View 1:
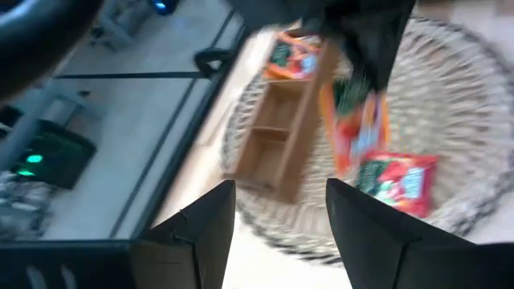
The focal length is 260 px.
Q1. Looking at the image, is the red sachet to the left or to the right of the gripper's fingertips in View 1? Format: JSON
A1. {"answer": "right"}

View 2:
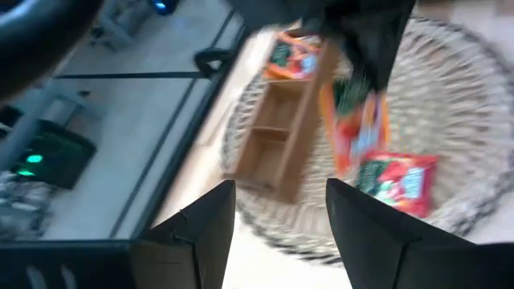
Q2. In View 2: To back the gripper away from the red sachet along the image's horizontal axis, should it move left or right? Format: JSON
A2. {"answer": "left"}

